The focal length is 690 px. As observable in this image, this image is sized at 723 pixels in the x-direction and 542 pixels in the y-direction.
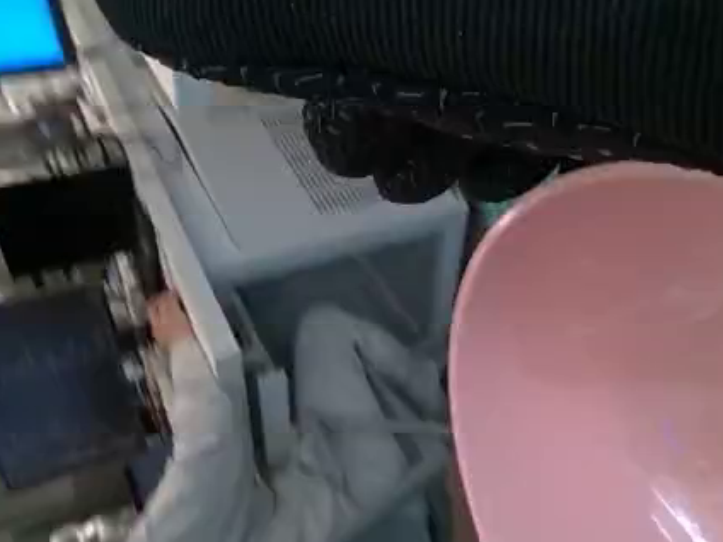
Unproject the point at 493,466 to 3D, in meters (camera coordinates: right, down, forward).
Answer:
(0.036, 0.053, 0.186)

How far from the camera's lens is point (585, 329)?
0.164 meters

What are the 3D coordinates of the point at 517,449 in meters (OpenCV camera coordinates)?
(0.043, 0.048, 0.184)

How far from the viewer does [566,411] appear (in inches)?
7.07

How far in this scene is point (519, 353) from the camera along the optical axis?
0.172 metres

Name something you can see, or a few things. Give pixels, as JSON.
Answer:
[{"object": "glove", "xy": [587, 14]}]

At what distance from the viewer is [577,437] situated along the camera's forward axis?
0.182 metres

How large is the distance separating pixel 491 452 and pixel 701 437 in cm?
5.4

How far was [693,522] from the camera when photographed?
0.174m

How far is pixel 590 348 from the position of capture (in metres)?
0.167

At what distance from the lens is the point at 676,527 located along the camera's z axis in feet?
0.579

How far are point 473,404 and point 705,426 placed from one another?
0.059 meters

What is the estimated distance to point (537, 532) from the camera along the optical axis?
18.5 cm
